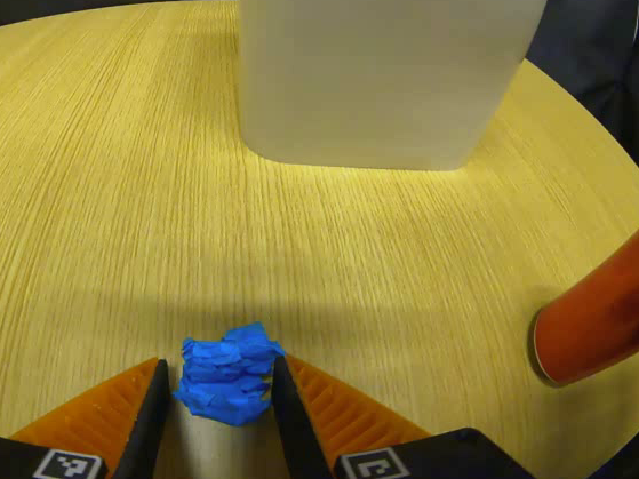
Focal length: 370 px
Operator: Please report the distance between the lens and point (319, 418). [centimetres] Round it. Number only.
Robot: 10
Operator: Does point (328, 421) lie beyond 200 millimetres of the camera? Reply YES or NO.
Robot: NO
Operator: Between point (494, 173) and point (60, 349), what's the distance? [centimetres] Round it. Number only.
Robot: 36
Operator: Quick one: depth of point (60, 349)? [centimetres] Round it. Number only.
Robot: 15
